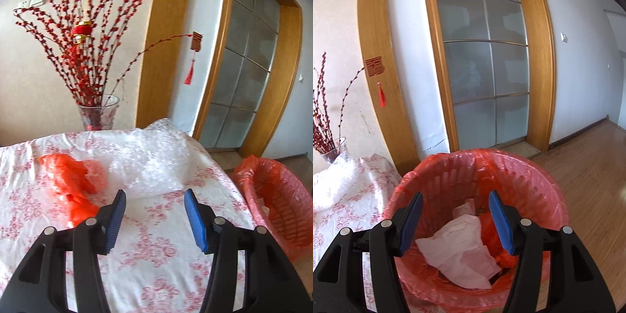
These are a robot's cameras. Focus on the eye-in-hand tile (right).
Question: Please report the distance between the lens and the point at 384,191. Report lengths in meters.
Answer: Roughly 0.244 meters.

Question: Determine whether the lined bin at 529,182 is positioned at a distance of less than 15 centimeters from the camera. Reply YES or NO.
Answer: NO.

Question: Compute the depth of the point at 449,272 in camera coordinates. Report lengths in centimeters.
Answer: The depth is 18.4 centimeters.

